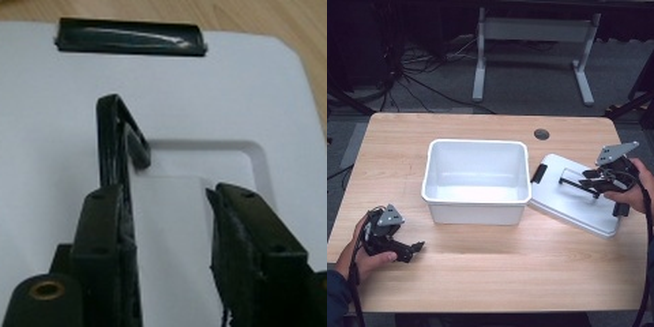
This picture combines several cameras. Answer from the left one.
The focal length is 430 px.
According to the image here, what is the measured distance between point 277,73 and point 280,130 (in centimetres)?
3.1

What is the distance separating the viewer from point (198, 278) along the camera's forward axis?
0.162 meters

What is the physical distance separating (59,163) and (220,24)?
14.0 centimetres

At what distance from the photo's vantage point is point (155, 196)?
0.564 feet

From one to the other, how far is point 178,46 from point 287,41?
0.090 meters

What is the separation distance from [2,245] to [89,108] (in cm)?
6.7

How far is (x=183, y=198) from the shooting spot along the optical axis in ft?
0.576

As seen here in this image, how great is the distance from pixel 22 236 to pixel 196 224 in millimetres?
68

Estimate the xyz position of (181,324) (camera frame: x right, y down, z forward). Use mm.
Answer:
(6, 59, 152)

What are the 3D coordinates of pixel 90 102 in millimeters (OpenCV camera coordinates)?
(-31, -26, 182)

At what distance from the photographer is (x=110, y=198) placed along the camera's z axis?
9.7 centimetres

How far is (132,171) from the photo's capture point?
0.573 feet

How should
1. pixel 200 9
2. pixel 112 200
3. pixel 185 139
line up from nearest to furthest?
pixel 112 200 < pixel 185 139 < pixel 200 9

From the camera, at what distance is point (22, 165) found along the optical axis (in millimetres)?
164

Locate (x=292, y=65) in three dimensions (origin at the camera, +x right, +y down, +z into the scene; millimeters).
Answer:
(63, -48, 217)

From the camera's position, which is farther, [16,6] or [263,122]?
[16,6]

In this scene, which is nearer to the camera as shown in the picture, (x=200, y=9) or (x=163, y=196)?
(x=163, y=196)

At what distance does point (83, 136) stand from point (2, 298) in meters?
0.071

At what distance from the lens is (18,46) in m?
0.185

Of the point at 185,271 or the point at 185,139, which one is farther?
the point at 185,139

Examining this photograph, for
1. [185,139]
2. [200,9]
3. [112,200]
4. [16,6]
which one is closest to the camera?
[112,200]

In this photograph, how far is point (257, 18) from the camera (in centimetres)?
26.5

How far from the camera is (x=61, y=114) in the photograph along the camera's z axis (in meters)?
0.177
